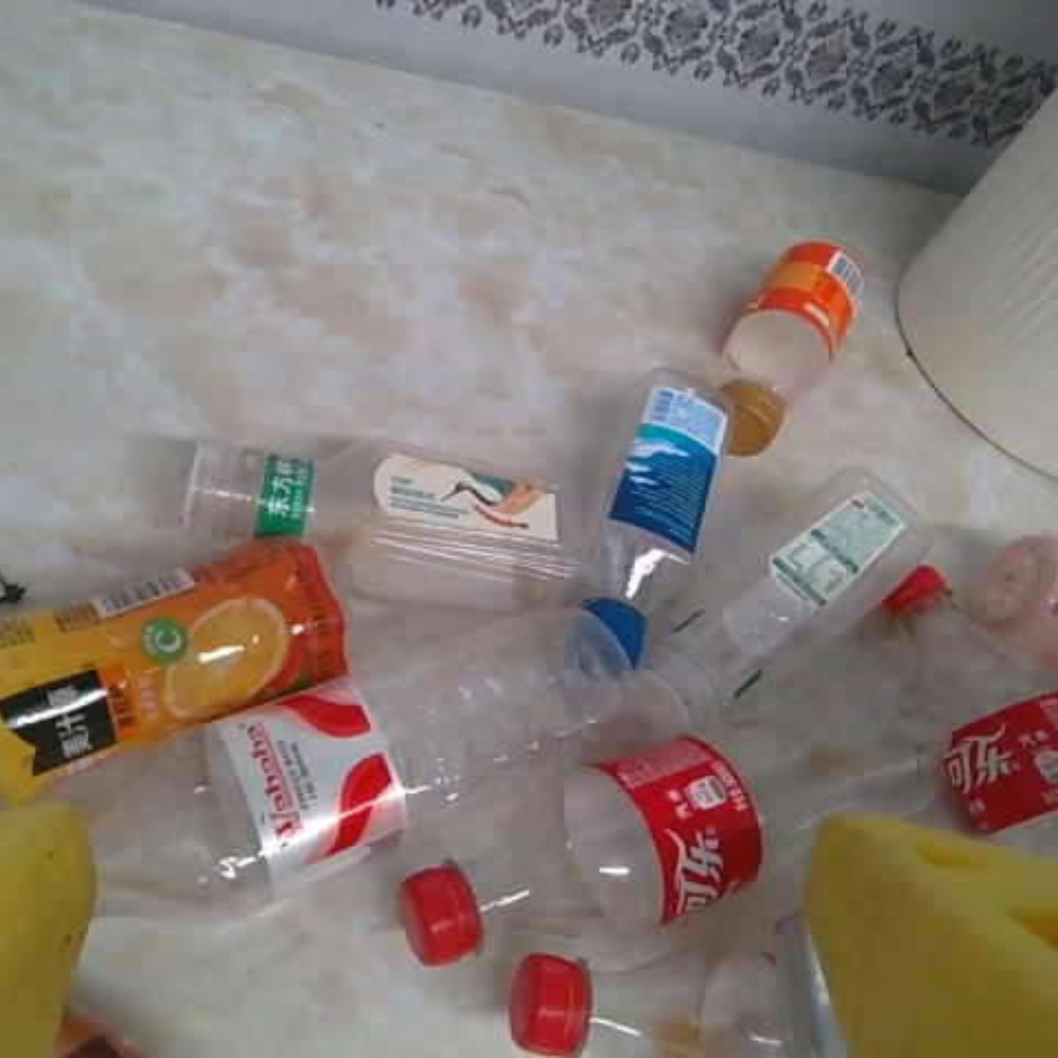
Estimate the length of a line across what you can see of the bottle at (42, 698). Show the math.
True span: about 5.3 cm
Endpoints: (21, 618), (63, 776)
Span in pixels = sqrt((63 - 21)^2 + (776 - 618)^2) = 163 px
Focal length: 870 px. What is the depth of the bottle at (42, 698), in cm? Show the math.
Depth = focal length * true span / span in pixels = 870 * 5.3 / 163 = 28.3 cm
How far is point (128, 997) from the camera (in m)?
0.283
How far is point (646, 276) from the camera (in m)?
0.556
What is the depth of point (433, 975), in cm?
31.2
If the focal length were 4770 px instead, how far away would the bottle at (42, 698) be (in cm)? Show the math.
Depth = focal length * true span / span in pixels = 4770 * 5.3 / 163 = 155.1 cm
